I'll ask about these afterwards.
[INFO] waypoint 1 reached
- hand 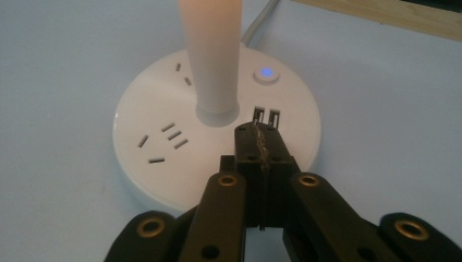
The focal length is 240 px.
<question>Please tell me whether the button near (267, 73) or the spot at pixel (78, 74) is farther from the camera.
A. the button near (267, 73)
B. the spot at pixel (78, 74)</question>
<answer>B</answer>
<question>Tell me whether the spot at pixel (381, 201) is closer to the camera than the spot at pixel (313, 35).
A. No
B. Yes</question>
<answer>B</answer>
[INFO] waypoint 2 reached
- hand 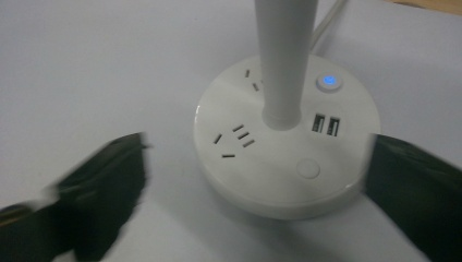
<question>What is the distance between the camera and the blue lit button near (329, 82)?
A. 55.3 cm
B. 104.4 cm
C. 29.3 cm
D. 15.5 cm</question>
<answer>D</answer>
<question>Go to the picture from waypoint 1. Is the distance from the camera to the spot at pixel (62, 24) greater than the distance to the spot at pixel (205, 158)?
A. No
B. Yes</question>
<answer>B</answer>
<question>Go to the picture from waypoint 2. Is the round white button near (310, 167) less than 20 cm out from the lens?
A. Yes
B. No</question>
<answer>A</answer>
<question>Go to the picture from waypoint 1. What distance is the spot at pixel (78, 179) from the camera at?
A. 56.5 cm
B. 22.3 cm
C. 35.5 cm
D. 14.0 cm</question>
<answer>D</answer>
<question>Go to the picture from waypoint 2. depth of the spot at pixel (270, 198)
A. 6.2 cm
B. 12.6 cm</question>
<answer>B</answer>
